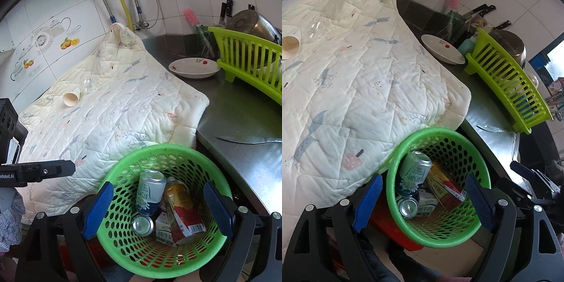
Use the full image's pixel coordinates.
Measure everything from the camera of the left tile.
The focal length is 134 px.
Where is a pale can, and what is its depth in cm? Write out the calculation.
Location: (151, 188)
Edge pixels: (137, 189), (162, 196)
Size in the image = √((162 − 137)² + (196 − 189)²) = 26 px
Physical size ≈ 6.2 cm
Depth = focal length × physical size / size in the image = 134 × 6.2 / 26 = 32.0 cm
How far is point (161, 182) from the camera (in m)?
0.298
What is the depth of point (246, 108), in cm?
26.7
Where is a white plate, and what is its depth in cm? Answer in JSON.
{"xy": [194, 67], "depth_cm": 43.0}
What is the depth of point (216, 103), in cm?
29.5
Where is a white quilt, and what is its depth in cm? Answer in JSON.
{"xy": [125, 112], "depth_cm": 32.6}
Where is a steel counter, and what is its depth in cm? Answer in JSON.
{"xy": [255, 121], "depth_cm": 23.9}
